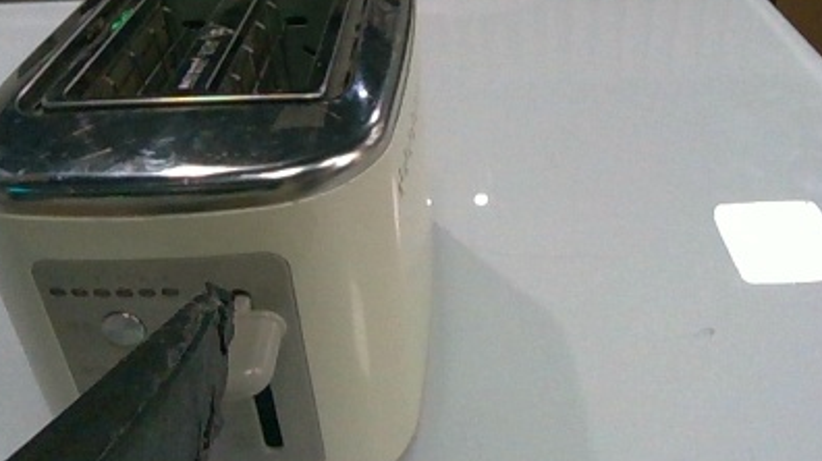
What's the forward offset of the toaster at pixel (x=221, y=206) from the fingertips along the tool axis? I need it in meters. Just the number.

0.130

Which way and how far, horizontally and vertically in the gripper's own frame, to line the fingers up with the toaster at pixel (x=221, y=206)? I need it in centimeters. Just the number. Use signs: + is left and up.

(8.5, -8.3)

